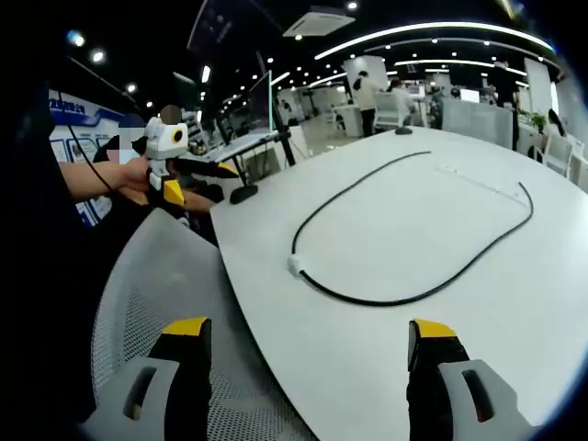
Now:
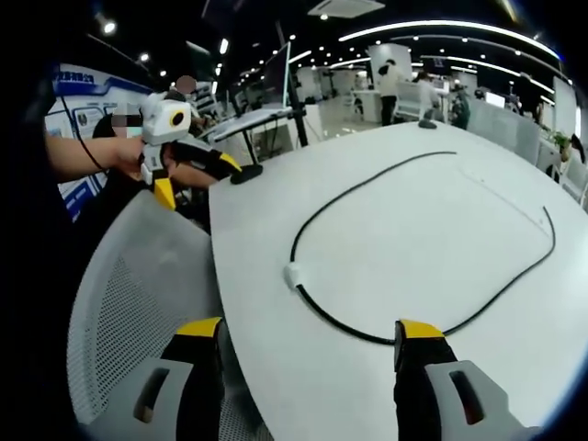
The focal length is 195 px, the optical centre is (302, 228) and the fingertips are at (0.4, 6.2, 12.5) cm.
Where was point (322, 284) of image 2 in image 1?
[321, 269]
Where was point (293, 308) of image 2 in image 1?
[298, 289]
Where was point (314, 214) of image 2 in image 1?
[309, 217]
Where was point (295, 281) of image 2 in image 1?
[298, 268]
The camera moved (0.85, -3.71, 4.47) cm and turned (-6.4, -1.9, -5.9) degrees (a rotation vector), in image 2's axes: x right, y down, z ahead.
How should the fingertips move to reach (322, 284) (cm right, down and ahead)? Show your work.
In image 1: (321, 269)
Lens distortion: small
With the camera's turn undone = (321, 269) rotated by (6.4, 1.9, 5.9) degrees = (324, 249)
Disparity in y = 249 - 284 = -35 px
Pixels from centre = 249 - 228 = 21 px
Depth = (focal length * move down - pixels from centre * move ahead) / disparity = (195 * (-3.71) - 21 * 4.47) / (-35) = (-723.45 - 93.87) / (-35) = -817.32 / (-35) = 23.4 cm
Right of the camera ≈ 2.4 cm
Down from the camera ≈ 7.0 cm
From the fingertips = (right, down, depth) - fingertips = (2.4, 7.0, 23.4) - (0.4, 6.2, 12.5) = (2.0, 0.8, 10.9) cm
If I closed now, would that point be between the fingertips? no
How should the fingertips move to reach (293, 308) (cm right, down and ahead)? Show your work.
In image 1: (298, 289)
Lens distortion: small
With the camera's turn undone = (298, 289) rotated by (6.4, 1.9, 5.9) degrees = (300, 265)
Disparity in y = 265 - 308 = -43 px
Pixels from centre = 265 - 228 = 37 px
Depth = (focal length * move down - pixels from centre * move ahead) / disparity = (195 * (-3.71) - 37 * 4.47) / (-43) = (-723.45 - 165.39) / (-43) = -888.84 / (-43) = 20.7 cm
Right of the camera ≈ -1.0 cm
Down from the camera ≈ 9.1 cm
From the fingertips = (right, down, depth) - fingertips = (-1.0, 9.1, 20.7) - (0.4, 6.2, 12.5) = (-1.4, 2.9, 8.2) cm
If I closed now, would that point be between the fingertips? no
